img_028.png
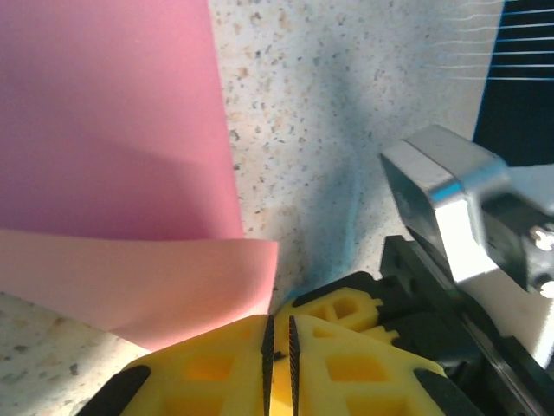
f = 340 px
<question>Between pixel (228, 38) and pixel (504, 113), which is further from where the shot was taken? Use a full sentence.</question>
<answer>Of pixel (504, 113) and pixel (228, 38), the one with the larger depth is pixel (504, 113).</answer>
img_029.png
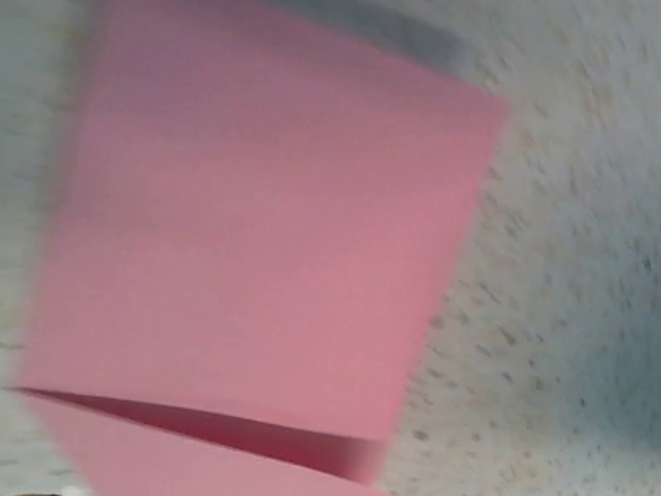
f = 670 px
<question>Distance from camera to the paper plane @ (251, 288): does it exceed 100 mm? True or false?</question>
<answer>True.</answer>
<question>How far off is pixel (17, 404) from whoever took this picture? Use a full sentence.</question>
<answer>The distance from the camera to pixel (17, 404) is 152 mm.</answer>
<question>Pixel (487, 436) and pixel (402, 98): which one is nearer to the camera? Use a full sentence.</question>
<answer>Pixel (487, 436) and pixel (402, 98) differ in depth, and the closer of them is pixel (402, 98).</answer>
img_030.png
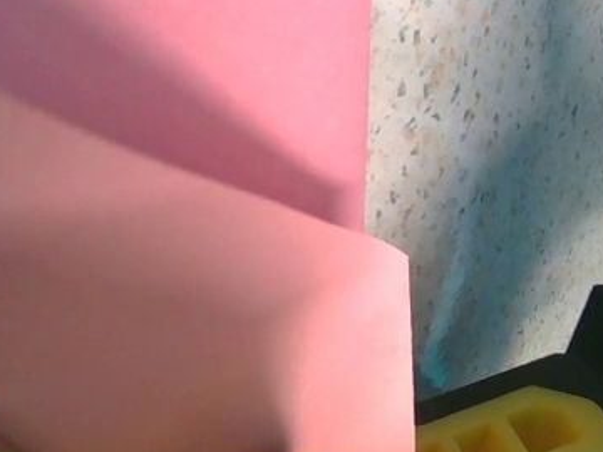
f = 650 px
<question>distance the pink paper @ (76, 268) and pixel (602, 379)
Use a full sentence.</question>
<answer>The direct distance between the pink paper @ (76, 268) and pixel (602, 379) works out to 109 mm.</answer>
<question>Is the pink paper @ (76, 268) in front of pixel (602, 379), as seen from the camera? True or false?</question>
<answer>True.</answer>
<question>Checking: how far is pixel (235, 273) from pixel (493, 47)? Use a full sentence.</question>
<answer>The Euclidean distance from pixel (235, 273) to pixel (493, 47) measures 81 mm.</answer>
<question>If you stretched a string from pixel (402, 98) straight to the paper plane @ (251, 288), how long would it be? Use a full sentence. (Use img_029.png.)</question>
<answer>Measured point to point, pixel (402, 98) and the paper plane @ (251, 288) are 62 mm apart.</answer>
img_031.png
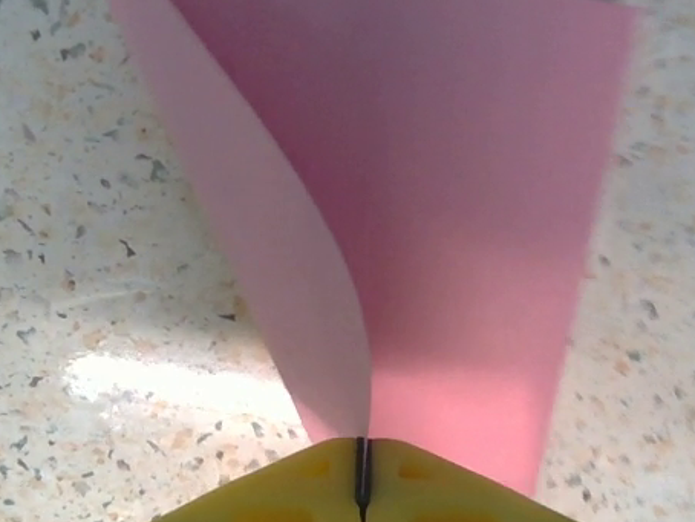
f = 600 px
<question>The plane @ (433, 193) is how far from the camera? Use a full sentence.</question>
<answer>The distance from the camera to the plane @ (433, 193) comes out to 107 mm.</answer>
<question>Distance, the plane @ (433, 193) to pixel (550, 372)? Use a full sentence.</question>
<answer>Measured in 3D, the distance from the plane @ (433, 193) to pixel (550, 372) is 46 mm.</answer>
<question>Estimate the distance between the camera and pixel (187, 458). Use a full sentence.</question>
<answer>The camera depth at pixel (187, 458) is 121 mm.</answer>
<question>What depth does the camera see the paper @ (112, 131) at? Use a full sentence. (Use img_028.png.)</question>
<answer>The z-distance from the camera to the paper @ (112, 131) is 77 mm.</answer>
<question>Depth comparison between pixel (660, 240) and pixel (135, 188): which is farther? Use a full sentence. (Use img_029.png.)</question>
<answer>Out of pixel (660, 240) and pixel (135, 188), the one further from the camera is pixel (660, 240).</answer>
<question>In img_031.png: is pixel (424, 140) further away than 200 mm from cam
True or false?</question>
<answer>False.</answer>
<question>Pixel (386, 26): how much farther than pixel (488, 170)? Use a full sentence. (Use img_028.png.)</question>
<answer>Pixel (386, 26) is more remote from the camera than pixel (488, 170) by 86 mm.</answer>
